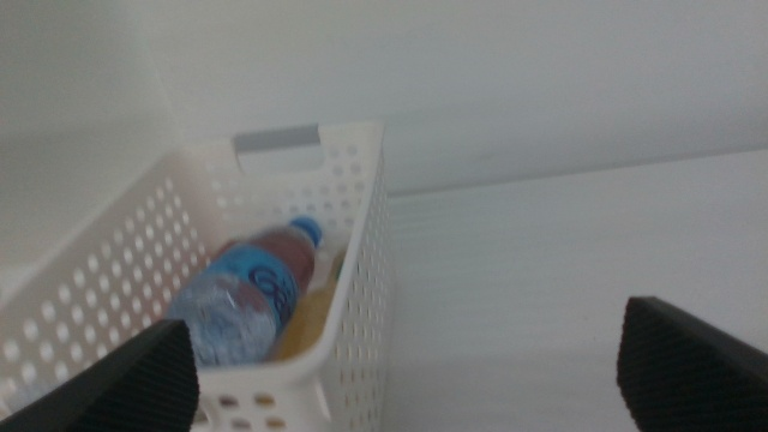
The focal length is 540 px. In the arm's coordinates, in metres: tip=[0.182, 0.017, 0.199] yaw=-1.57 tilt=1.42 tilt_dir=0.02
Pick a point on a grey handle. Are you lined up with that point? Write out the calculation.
Grey handle: at (276, 139)
Where the gripper would land if lowered vertically: below the picture
Error right in the picture ≈ -0.100 m
Error up in the picture ≈ 0.324 m
Picture right, in the arm's axes = (cos(yaw), sin(yaw)) = (cos(-1.57), sin(-1.57)) = (0.001, -1.000)
Picture up, in the arm's axes = (-sin(yaw), cos(yaw)) = (1.000, 0.001)
Move = error right · picture right + error up · picture up = -0.100 · (0.001, -1.000) + 0.324 · (1.000, 0.001) = (0.324, 0.100) m
Target = tip + move = (0.182, 0.017) + (0.324, 0.100) = (0.506, 0.117) m
Distance to move = √(0.324² + 0.100²) = 0.339 m
Lined up (within 0.02 m)? 0.339 ≥ 0.02, so no
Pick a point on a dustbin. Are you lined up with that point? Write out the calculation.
Dustbin: at (359, 276)
Where the gripper would land if lowered vertically: below the picture
Error right in the picture ≈ -0.027 m
Error up in the picture ≈ 0.130 m
Picture right, in the arm's axes = (cos(yaw), sin(yaw)) = (cos(-1.57), sin(-1.57)) = (0.001, -1.000)
Picture up, in the arm's axes = (-sin(yaw), cos(yaw)) = (1.000, 0.001)
Move = error right · picture right + error up · picture up = -0.027 · (0.001, -1.000) + 0.130 · (1.000, 0.001) = (0.130, 0.027) m
Target = tip + move = (0.182, 0.017) + (0.130, 0.027) = (0.312, 0.044) m
Distance to move = √(0.130² + 0.027²) = 0.133 m
Lined up (within 0.02 m)? 0.133 ≥ 0.02, so no
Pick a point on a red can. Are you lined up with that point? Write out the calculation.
Red can: at (228, 251)
Where the gripper would land if lowered vertically: below the picture
Error right in the picture ≈ -0.121 m
Error up in the picture ≈ 0.210 m
Picture right, in the arm's axes = (cos(yaw), sin(yaw)) = (cos(-1.57), sin(-1.57)) = (0.001, -1.000)
Picture up, in the arm's axes = (-sin(yaw), cos(yaw)) = (1.000, 0.001)
Move = error right · picture right + error up · picture up = -0.121 · (0.001, -1.000) + 0.210 · (1.000, 0.001) = (0.210, 0.121) m
Target = tip + move = (0.182, 0.017) + (0.210, 0.121) = (0.392, 0.138) m
Distance to move = √(0.210² + 0.121²) = 0.242 m
Lined up (within 0.02 m)? 0.242 ≥ 0.02, so no
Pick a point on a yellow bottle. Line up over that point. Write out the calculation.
Yellow bottle: at (307, 324)
Where the gripper would land if lowered vertically: below the picture
Error right in the picture ≈ -0.072 m
Error up in the picture ≈ 0.172 m
Picture right, in the arm's axes = (cos(yaw), sin(yaw)) = (cos(-1.57), sin(-1.57)) = (0.001, -1.000)
Picture up, in the arm's axes = (-sin(yaw), cos(yaw)) = (1.000, 0.001)
Move = error right · picture right + error up · picture up = -0.072 · (0.001, -1.000) + 0.172 · (1.000, 0.001) = (0.172, 0.072) m
Target = tip + move = (0.182, 0.017) + (0.172, 0.072) = (0.354, 0.089) m
Distance to move = √(0.172² + 0.072²) = 0.186 m
Lined up already (within 0.02 m)? 0.186 ≥ 0.02, so no
